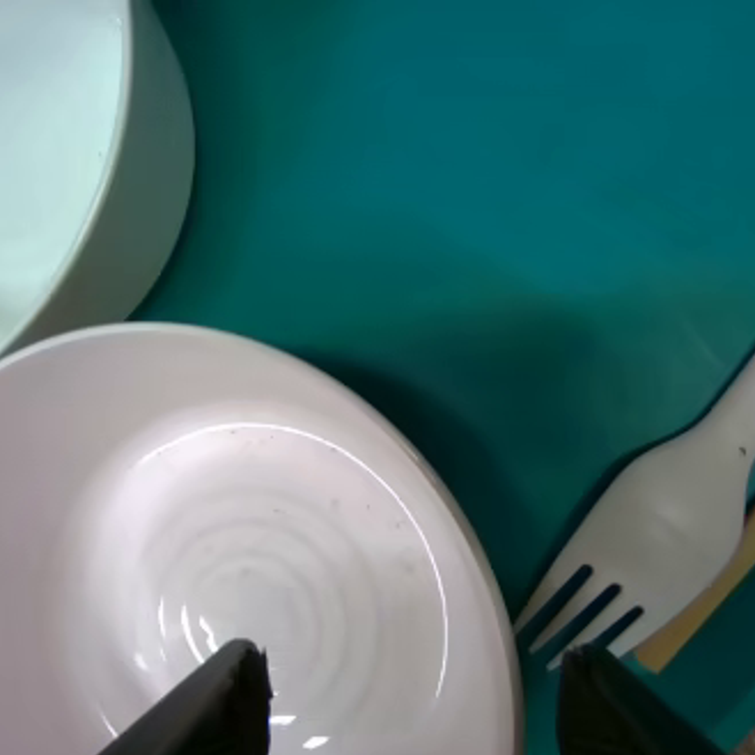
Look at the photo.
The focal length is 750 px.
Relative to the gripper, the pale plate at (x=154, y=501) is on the left.
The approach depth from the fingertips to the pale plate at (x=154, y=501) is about 68 mm.
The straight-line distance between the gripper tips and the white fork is 65 mm.
